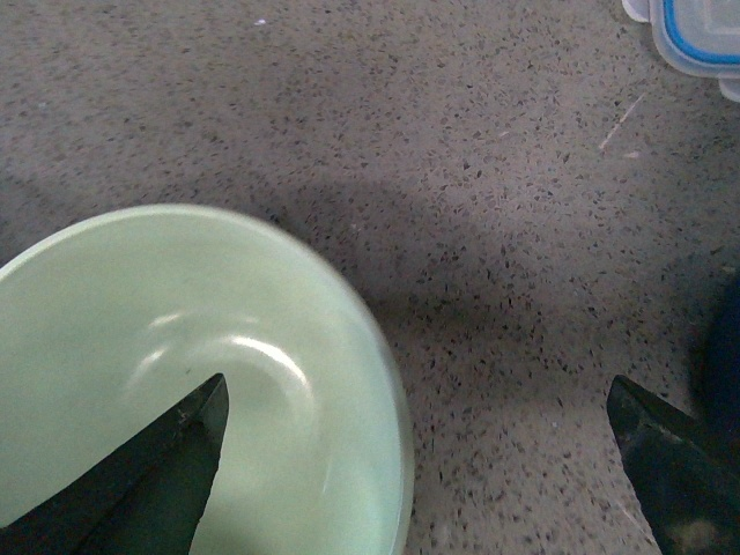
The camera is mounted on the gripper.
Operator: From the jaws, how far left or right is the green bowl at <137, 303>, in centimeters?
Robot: 8.6cm left
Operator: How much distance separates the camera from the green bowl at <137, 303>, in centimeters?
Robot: 15.2cm
